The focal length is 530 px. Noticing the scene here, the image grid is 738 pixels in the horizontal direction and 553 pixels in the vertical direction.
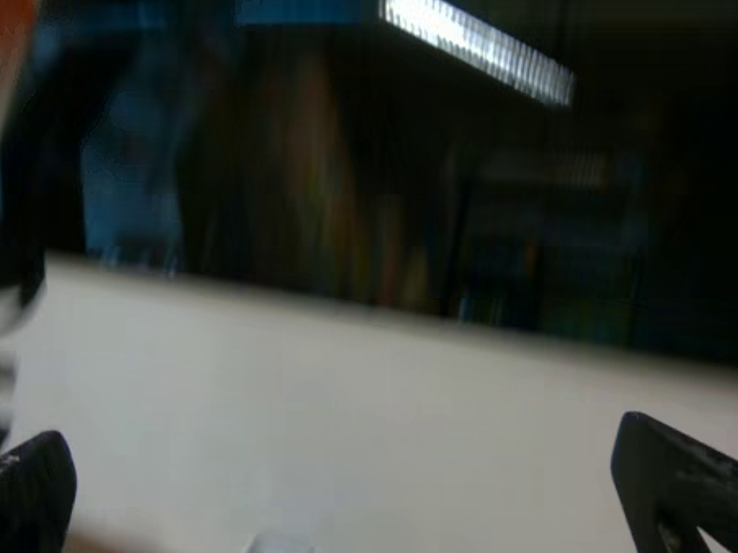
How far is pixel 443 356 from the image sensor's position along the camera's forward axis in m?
0.646

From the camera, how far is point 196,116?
2.226m

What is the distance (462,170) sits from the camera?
6.248 feet

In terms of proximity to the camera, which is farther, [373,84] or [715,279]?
[373,84]

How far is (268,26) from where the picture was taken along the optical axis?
7.209 ft

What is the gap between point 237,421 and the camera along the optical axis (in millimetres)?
697

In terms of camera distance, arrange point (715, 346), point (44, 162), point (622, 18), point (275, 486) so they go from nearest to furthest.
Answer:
point (275, 486), point (715, 346), point (622, 18), point (44, 162)

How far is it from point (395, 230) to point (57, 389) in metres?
1.320

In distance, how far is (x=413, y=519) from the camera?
0.612 metres

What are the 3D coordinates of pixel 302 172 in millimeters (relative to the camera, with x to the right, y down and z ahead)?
(-261, -408, 2055)

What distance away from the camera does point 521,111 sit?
1.881 m

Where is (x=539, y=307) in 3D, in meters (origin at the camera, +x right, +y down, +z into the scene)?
(0.558, 0.102, 1.790)

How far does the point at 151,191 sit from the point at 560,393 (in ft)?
6.768

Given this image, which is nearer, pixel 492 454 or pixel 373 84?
pixel 492 454

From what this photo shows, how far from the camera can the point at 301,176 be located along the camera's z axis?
2.054 m

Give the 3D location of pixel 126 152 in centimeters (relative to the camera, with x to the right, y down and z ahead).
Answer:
(-109.0, -55.8, 229.8)

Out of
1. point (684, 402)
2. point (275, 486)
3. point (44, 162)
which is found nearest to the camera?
point (684, 402)

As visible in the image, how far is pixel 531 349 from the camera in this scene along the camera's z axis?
647mm

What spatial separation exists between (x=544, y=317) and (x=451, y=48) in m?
0.950

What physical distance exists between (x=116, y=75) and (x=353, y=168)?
4.212 ft

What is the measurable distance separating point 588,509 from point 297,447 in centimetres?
33.5

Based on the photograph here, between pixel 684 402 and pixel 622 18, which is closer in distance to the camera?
pixel 684 402

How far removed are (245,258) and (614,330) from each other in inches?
52.38
